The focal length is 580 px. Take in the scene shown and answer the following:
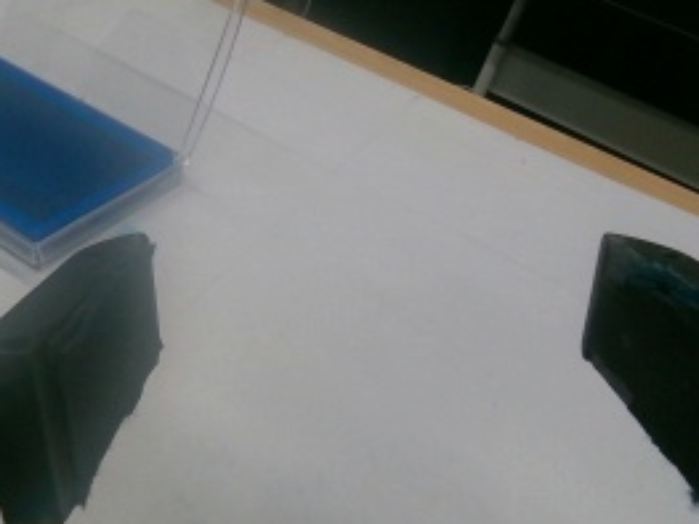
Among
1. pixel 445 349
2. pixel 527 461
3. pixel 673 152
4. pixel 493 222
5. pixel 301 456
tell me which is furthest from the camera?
pixel 673 152

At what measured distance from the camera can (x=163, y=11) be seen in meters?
0.266

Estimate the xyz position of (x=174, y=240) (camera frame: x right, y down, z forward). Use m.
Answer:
(-0.077, -0.009, 0.251)

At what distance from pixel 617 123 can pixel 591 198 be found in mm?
1341

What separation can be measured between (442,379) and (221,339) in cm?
8.8

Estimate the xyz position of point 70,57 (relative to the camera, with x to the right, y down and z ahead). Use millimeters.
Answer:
(-145, -107, 291)

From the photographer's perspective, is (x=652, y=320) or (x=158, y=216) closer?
(x=652, y=320)

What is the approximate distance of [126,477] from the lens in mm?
170

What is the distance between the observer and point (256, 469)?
0.184 m

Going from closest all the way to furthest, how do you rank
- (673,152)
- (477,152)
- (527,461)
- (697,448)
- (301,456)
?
(697,448), (301,456), (527,461), (477,152), (673,152)

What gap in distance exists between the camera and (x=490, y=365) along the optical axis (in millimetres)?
246

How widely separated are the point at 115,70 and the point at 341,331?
6.95 inches

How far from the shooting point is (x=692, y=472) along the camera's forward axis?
78 millimetres

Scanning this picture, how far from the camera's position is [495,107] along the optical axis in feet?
1.640

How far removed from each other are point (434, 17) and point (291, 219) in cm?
158.3

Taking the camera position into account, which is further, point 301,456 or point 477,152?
point 477,152

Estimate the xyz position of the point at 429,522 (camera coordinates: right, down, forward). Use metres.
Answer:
(0.025, 0.083, 0.187)

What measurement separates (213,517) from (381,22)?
71.79 inches

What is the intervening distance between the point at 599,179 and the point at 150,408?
1.114 ft

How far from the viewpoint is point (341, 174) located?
1.072 feet

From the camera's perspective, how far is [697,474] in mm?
77

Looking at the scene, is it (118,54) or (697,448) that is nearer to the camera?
(697,448)

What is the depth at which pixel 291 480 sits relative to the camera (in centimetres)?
18.4
